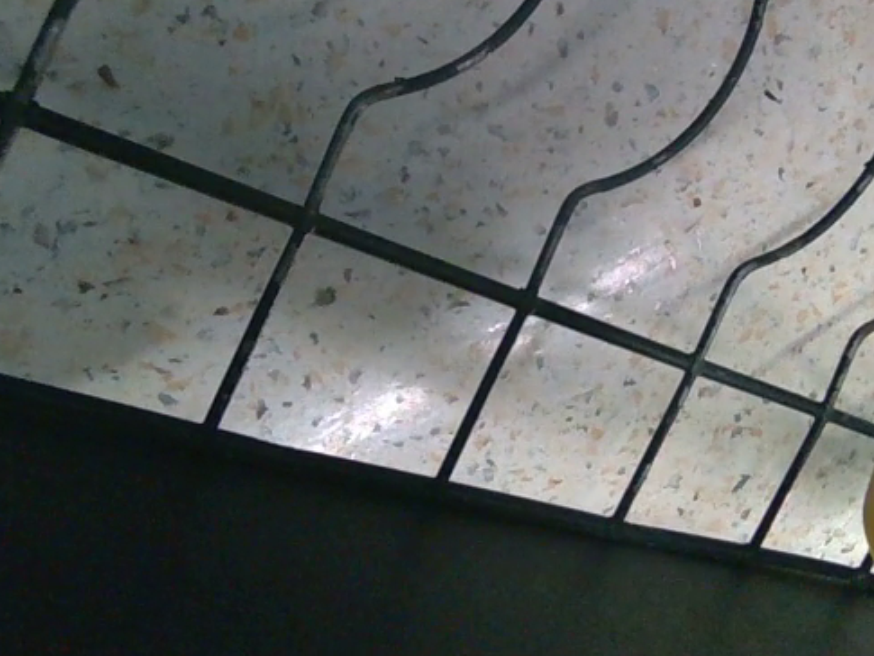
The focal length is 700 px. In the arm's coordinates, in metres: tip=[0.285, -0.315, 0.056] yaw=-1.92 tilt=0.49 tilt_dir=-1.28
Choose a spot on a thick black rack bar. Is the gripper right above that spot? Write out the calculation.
Thick black rack bar: at (17, 107)
Going straight down, the gripper lands at: (424, 370)
Error right in the image ≈ -0.060 m
Error up in the image ≈ 0.050 m
Image right, in the arm's axes = (cos(yaw), sin(yaw)) = (cos(-1.92), sin(-1.92)) = (-0.342, -0.940)
Image up, in the arm's axes = (-sin(yaw), cos(yaw)) = (0.940, -0.342)
Move = error right × image right + error up × image up = -0.060 × (-0.342, -0.940) + 0.050 × (0.940, -0.342) = (0.068, 0.039) m
New position = tip + move = (0.285, -0.315) + (0.068, 0.039) = (0.353, -0.276) m
Length of the move = √(0.068² + 0.039²) = 0.078 m
Lined up (within 0.02 m)? 0.078 ≥ 0.02, so no
